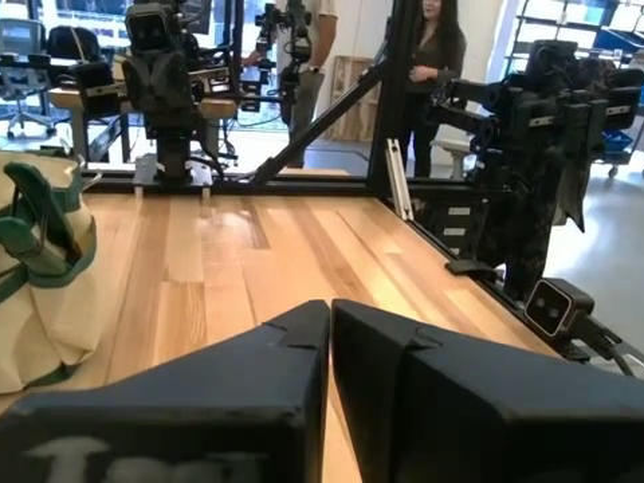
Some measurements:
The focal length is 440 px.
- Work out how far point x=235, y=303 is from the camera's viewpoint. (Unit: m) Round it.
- Approximately 0.43 m.
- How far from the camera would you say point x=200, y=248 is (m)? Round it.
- Point x=200, y=248 sits about 0.53 m away.
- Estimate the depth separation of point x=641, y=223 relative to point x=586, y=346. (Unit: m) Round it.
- My estimate is 3.31 m.
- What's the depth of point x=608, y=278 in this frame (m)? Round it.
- Looks like 2.66 m.
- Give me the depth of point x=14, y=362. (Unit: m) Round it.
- 0.26 m, roughly.
